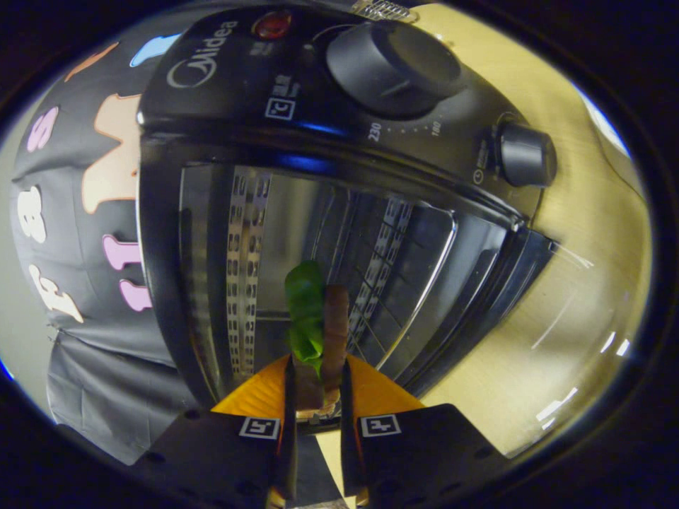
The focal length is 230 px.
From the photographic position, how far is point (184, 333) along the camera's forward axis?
0.074 m

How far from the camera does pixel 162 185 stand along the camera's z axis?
0.156ft

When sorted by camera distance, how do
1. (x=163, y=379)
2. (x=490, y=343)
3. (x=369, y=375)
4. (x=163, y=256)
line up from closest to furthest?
1. (x=163, y=256)
2. (x=369, y=375)
3. (x=490, y=343)
4. (x=163, y=379)

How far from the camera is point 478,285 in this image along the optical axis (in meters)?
0.123

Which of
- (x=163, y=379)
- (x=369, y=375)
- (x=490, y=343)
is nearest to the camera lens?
(x=369, y=375)

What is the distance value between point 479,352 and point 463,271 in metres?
0.080

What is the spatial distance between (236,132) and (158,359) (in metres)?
1.063

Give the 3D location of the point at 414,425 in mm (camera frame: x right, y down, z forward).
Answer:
(28, 66, 54)

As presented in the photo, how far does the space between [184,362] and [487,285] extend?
0.173 meters

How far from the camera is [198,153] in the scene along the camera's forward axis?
0.047m

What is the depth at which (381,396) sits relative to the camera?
0.274 feet

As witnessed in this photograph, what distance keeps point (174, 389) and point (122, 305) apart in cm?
42.5

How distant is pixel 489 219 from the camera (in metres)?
0.094

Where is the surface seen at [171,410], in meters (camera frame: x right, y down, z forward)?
(-0.612, 0.670, 0.488)

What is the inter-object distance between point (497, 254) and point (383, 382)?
0.337ft

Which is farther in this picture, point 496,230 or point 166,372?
point 166,372

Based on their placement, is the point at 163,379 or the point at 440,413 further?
the point at 163,379

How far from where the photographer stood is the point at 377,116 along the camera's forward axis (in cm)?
5.1

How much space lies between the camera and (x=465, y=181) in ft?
0.231

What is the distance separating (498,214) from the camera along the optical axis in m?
0.091

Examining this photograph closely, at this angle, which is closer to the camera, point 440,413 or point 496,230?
point 440,413

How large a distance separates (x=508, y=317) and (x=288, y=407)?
152 millimetres

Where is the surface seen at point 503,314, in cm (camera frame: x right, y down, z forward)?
(10.5, 4.1, 11.5)
